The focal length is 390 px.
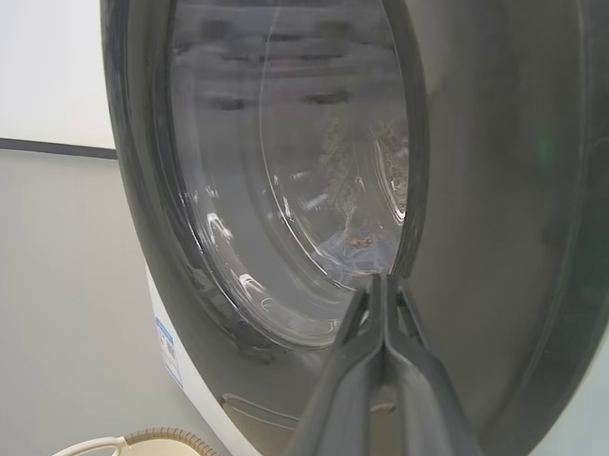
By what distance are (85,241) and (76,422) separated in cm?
47.9

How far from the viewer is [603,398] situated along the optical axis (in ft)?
0.341

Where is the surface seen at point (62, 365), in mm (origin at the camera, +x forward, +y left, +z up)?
(670, 379, -218)

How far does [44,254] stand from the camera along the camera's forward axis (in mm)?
913

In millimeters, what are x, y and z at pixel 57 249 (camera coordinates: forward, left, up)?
(929, 536, -47)

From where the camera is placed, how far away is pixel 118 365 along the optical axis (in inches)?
26.14

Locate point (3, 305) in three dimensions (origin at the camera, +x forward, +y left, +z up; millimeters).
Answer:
(786, 548, -143)

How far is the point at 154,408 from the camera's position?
588 mm

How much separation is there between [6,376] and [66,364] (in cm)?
7.8

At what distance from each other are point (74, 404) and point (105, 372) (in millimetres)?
62

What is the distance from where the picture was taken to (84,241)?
3.132 feet

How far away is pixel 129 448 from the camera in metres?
0.399

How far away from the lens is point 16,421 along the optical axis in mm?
578

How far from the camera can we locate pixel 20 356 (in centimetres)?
68.0

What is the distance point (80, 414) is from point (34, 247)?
1.592 ft

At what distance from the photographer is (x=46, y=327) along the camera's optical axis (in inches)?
29.24
